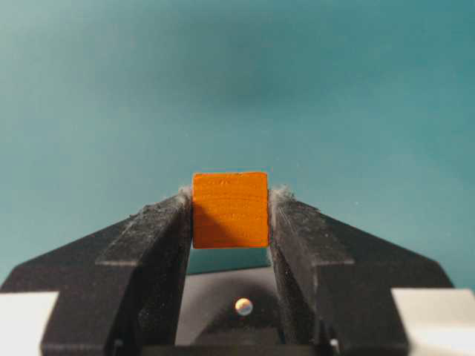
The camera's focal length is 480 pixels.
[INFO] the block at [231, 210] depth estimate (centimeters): 13.9
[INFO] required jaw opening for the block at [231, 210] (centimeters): 2.2
